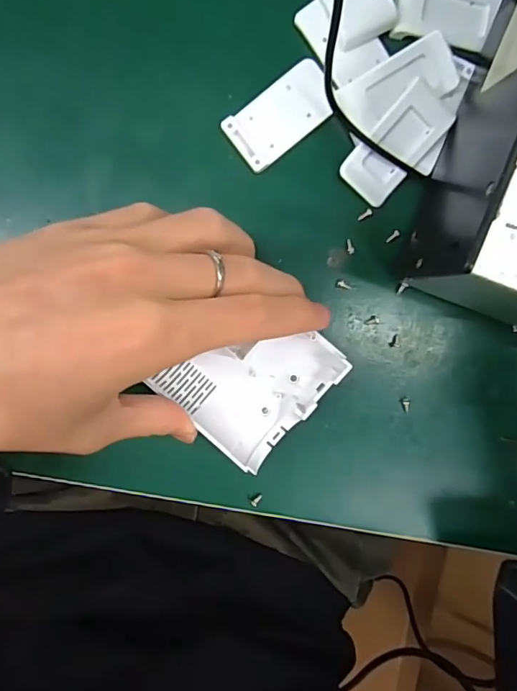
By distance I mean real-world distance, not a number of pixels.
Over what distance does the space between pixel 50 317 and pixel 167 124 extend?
135 mm

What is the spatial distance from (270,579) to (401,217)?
0.271 m

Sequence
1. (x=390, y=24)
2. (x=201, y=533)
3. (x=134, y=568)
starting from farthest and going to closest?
(x=201, y=533), (x=134, y=568), (x=390, y=24)

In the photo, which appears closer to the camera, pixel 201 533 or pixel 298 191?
pixel 298 191

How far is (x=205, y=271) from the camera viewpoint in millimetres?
173

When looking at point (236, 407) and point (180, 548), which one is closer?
point (236, 407)

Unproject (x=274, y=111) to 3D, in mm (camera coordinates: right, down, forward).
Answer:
(7, -112, 232)

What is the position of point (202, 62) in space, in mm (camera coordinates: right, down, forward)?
(-27, -136, 233)

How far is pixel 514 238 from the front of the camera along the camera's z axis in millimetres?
169

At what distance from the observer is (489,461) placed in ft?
0.861

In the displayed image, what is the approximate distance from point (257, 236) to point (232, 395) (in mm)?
80

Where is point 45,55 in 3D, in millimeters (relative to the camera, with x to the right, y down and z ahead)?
(-104, -141, 232)

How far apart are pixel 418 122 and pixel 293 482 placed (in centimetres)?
18.5

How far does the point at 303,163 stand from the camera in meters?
0.237

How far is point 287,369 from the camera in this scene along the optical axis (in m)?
0.235

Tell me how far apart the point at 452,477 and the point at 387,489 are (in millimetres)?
35

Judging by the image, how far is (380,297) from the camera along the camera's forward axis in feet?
0.812

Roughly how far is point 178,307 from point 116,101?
13.9 cm

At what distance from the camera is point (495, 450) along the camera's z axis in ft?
0.859

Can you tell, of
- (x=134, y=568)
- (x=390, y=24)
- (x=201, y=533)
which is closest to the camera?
(x=390, y=24)

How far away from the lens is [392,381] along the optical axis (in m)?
0.251

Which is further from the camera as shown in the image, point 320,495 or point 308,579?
point 308,579

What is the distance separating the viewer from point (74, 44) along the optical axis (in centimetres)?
23.2
